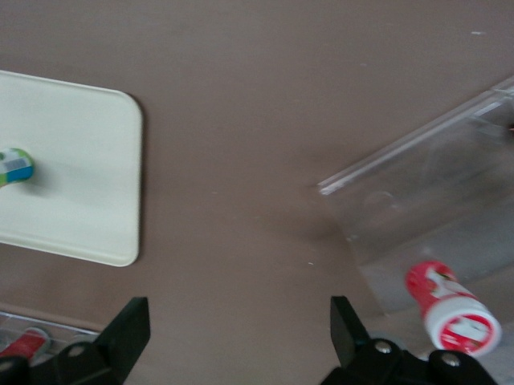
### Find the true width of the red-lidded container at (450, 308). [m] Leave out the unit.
0.056

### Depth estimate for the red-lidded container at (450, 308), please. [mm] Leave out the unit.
268

